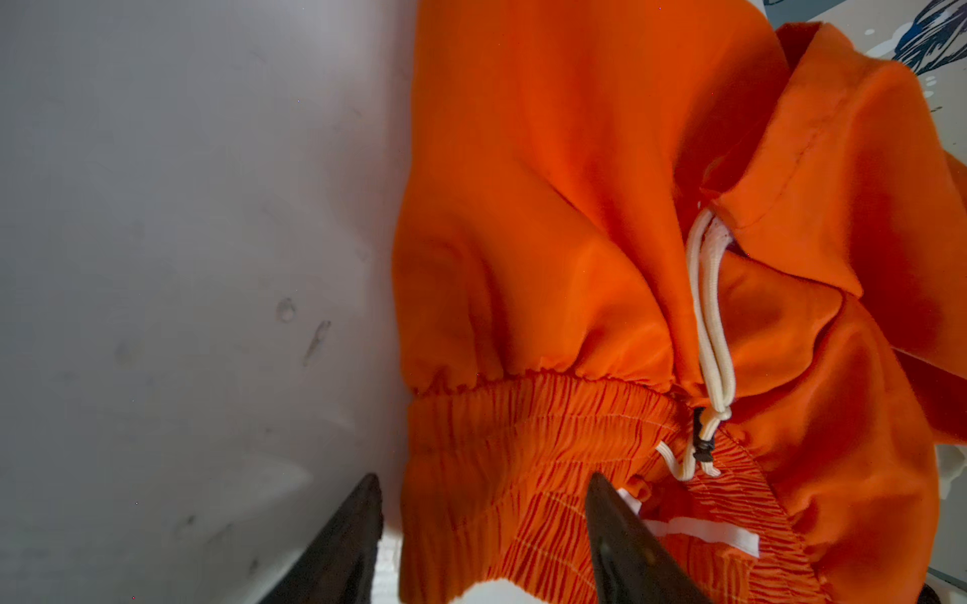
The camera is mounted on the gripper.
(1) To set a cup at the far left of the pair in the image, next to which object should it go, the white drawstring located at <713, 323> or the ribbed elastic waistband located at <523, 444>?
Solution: the ribbed elastic waistband
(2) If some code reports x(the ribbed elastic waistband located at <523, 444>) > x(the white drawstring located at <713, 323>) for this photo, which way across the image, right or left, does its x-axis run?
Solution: left
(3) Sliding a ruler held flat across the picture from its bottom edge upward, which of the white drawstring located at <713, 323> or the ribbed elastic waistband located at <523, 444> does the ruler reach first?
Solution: the ribbed elastic waistband
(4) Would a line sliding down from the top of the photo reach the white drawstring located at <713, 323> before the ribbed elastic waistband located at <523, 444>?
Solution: yes
